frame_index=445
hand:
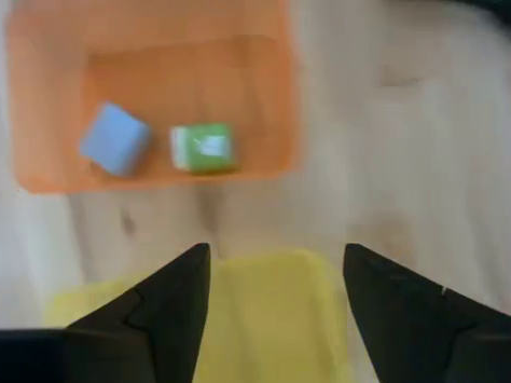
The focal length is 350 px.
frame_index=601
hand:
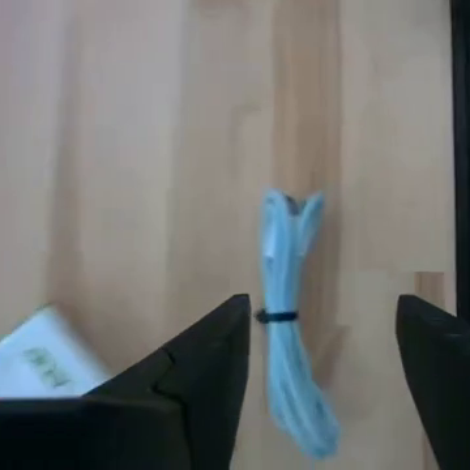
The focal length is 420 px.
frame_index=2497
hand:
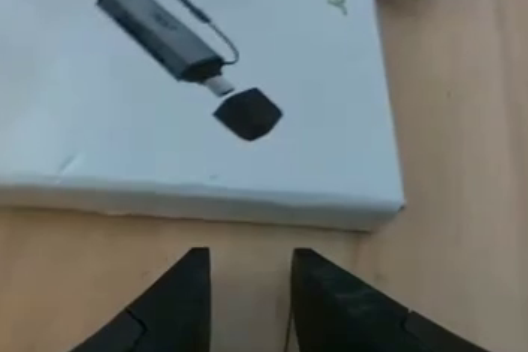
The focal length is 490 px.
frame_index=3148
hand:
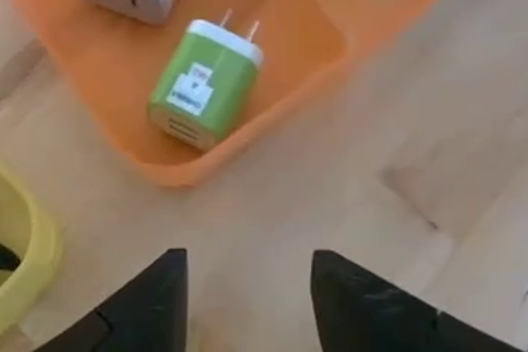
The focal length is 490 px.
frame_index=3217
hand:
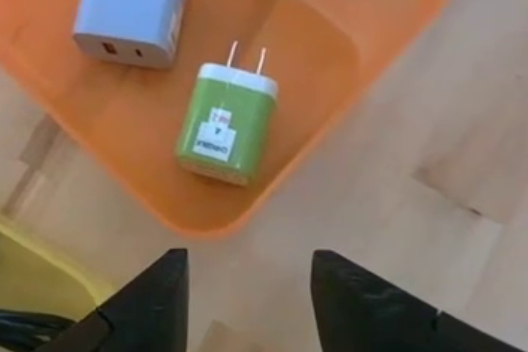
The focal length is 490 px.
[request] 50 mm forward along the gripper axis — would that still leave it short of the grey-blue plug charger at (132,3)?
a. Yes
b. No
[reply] a.
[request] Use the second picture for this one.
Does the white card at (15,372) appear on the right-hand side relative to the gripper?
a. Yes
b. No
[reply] b.
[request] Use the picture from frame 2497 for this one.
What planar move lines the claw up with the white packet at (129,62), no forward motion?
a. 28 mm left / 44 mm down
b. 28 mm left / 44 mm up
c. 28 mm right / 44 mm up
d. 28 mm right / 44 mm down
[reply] b.
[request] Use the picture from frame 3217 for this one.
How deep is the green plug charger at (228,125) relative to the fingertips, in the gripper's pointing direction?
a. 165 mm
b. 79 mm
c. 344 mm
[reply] b.
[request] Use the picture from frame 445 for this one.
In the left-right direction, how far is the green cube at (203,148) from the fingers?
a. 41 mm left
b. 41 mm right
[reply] a.
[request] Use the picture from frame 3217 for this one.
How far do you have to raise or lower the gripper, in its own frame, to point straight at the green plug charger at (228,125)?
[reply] 15 mm up.
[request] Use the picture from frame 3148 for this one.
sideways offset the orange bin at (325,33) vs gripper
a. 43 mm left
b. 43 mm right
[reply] b.
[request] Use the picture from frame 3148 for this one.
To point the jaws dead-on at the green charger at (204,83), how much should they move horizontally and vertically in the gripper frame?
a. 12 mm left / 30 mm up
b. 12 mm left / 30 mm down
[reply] a.
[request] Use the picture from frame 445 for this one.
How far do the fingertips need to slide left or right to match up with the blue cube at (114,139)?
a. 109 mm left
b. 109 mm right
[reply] a.
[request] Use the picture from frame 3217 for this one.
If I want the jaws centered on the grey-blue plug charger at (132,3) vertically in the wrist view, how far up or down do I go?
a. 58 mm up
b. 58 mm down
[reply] a.
